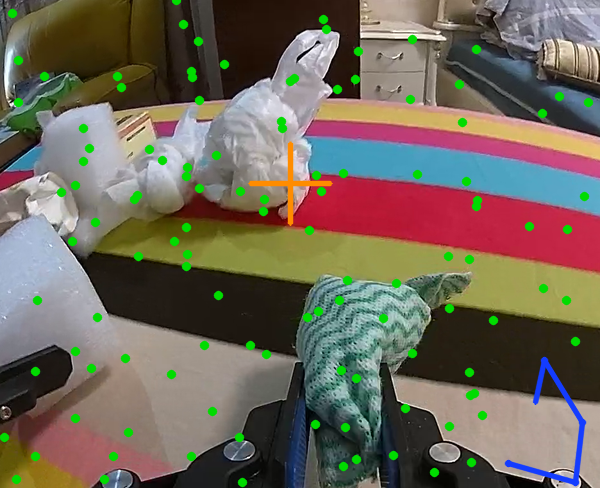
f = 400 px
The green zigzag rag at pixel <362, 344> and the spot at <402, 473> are 0.037 metres apart.
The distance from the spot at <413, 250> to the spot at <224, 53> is 0.635 metres.
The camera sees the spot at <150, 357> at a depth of 0.165 metres.
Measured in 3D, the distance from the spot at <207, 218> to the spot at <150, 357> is 0.107 metres.
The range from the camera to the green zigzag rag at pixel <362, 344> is 0.099 metres.
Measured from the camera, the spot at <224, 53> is 0.679 metres away.
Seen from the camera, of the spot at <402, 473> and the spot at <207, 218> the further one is the spot at <207, 218>.
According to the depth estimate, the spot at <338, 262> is 0.201 metres from the camera.
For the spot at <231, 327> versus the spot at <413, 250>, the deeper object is the spot at <413, 250>.
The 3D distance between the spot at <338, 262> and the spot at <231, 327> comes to 0.064 metres.
